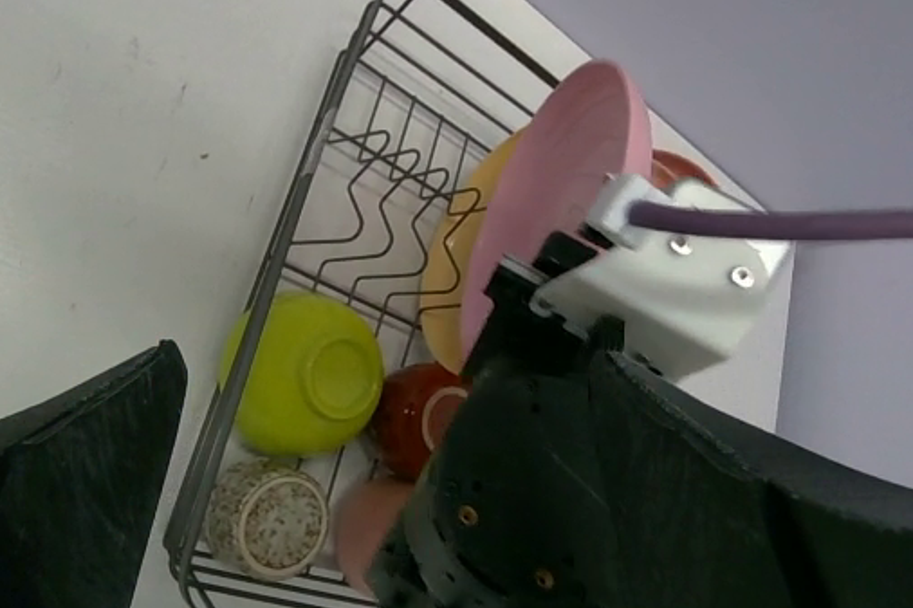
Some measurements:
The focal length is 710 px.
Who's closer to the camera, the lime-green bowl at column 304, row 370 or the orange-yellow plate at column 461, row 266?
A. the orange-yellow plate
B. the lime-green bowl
B

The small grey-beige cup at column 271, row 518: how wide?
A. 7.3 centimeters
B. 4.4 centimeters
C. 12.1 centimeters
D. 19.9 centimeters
A

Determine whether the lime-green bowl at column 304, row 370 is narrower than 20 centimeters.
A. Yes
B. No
A

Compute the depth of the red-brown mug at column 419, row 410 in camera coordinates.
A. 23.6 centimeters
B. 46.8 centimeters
B

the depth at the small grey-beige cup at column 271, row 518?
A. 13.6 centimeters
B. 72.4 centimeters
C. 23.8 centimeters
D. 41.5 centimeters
D

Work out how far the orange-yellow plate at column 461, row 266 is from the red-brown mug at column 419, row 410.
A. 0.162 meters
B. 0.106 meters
B

